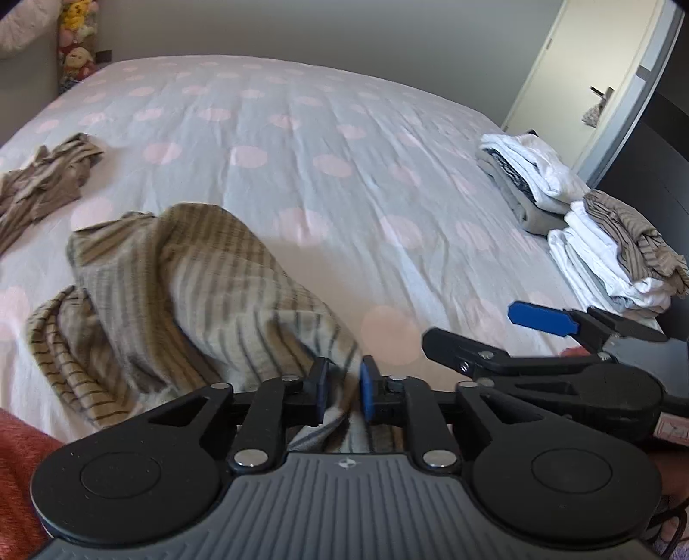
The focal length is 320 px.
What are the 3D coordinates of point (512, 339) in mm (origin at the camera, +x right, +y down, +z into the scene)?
(225, 71, 390)

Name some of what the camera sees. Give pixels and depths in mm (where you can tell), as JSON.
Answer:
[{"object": "bed", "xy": [323, 142], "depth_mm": 588}, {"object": "tan striped garment", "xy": [194, 293]}, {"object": "door", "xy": [573, 78], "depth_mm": 1457}]

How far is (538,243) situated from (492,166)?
0.239 meters

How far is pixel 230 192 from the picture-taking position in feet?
1.386

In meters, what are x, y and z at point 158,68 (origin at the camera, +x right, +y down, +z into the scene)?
(-0.626, -0.727, 0.739)

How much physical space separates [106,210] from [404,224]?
1.453ft

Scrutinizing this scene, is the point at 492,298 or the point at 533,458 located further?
the point at 492,298

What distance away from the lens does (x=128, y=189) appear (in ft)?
1.211

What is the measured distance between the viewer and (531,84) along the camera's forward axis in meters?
1.843

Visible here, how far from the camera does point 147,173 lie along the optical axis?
1.313ft

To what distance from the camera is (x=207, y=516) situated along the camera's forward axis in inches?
1.63

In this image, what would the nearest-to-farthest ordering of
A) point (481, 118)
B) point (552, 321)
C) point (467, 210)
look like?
point (552, 321), point (467, 210), point (481, 118)

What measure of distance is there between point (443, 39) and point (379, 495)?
95.43 inches

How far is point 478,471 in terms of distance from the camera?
0.053 metres

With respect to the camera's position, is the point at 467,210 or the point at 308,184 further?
the point at 467,210

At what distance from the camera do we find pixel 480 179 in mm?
703

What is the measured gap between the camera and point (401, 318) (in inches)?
14.26

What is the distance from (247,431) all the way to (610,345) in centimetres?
17.8
